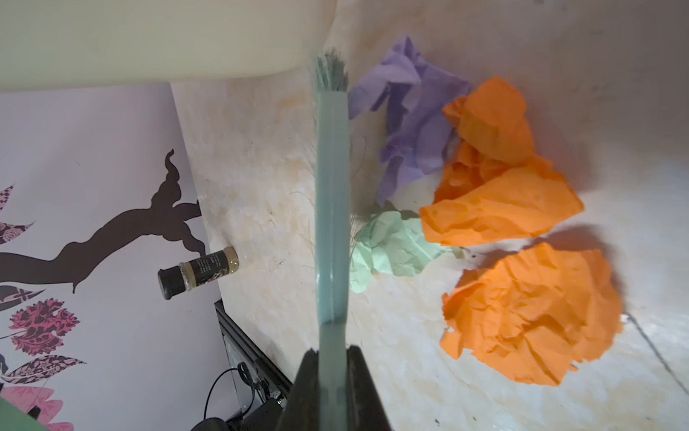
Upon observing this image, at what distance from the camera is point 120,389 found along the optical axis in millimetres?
557

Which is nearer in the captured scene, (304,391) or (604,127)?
(304,391)

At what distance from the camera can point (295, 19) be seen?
160 mm

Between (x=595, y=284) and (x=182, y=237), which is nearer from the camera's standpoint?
(x=595, y=284)

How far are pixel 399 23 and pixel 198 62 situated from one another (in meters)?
0.111

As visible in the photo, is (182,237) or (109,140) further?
(182,237)

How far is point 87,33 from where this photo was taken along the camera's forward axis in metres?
0.106

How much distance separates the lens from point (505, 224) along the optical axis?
0.130 m

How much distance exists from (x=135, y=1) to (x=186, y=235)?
1.873 ft

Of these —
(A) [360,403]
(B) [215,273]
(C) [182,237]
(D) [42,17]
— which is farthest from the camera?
(C) [182,237]

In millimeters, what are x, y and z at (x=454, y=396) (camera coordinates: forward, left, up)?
(198, -72, -111)

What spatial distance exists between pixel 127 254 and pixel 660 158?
685 mm

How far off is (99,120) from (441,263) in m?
0.603

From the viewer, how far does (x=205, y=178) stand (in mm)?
468

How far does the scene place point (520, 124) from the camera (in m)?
0.115

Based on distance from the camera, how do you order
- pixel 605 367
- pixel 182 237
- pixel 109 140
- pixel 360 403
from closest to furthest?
pixel 360 403 < pixel 605 367 < pixel 109 140 < pixel 182 237

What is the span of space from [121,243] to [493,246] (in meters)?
0.623

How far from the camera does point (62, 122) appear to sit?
1.466 feet

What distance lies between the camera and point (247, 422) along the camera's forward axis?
0.374 m

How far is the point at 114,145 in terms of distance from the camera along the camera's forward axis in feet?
1.634

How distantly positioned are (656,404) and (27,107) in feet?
2.364

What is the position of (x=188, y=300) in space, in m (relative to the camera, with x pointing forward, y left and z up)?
(0.625, 0.343, -0.173)

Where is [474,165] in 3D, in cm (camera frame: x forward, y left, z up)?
(13.2, -5.8, 2.2)
